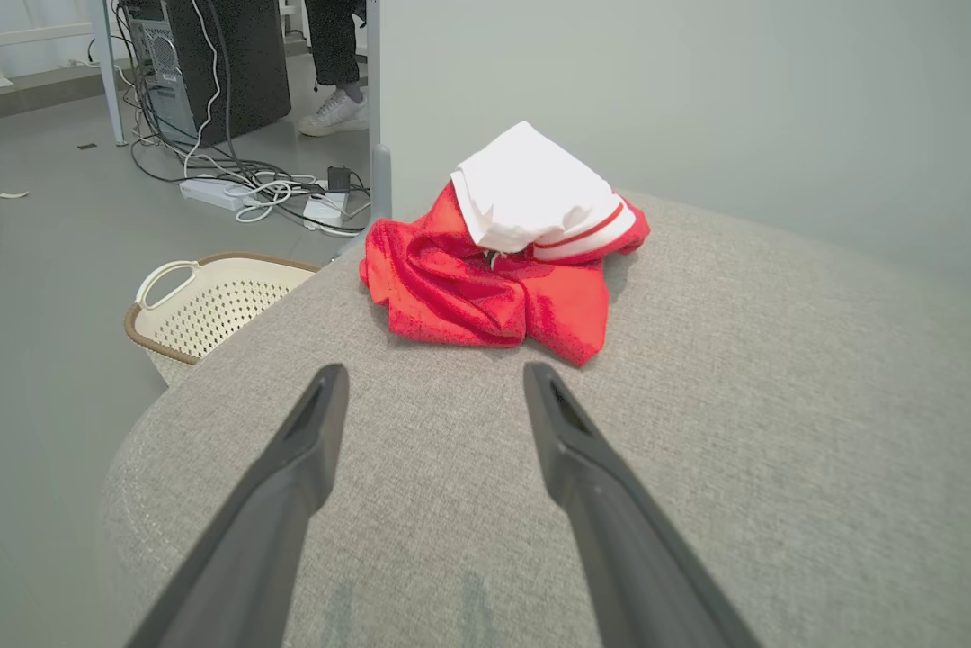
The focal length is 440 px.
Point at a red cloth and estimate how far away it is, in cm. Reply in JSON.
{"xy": [461, 300], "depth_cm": 22.6}
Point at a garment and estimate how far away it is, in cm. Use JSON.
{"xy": [325, 52], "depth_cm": 117.6}
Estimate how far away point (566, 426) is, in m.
0.08
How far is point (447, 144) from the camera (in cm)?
76.8
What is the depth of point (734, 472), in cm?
18.6
